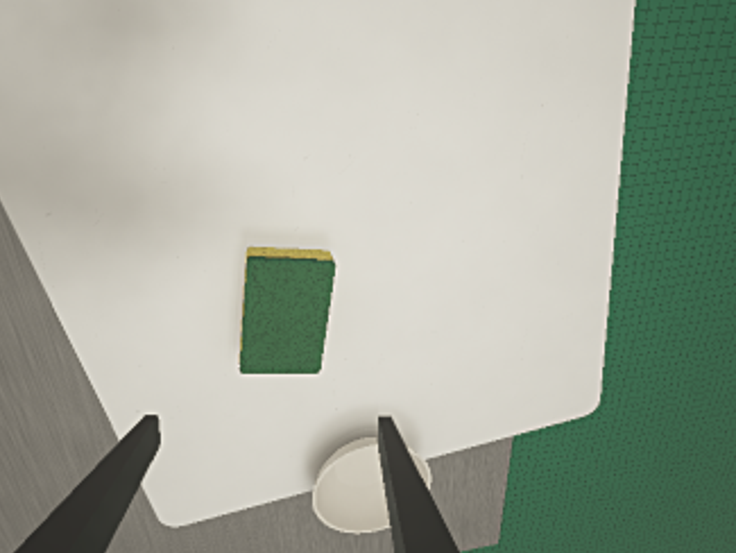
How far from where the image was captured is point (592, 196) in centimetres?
39.8

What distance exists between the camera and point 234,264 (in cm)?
34.6

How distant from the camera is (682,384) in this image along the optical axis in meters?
1.596

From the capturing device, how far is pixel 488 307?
42.3 cm

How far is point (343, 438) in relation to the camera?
1.485 ft

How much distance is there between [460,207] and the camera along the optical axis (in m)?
0.372

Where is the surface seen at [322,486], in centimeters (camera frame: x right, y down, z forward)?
(-4.5, 19.4, 45.1)

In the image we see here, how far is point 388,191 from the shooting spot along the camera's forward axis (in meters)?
0.351

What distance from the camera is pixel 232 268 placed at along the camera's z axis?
347mm

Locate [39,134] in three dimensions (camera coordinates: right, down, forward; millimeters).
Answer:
(-208, -89, 272)

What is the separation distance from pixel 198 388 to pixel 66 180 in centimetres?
19.4

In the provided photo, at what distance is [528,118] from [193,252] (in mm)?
265
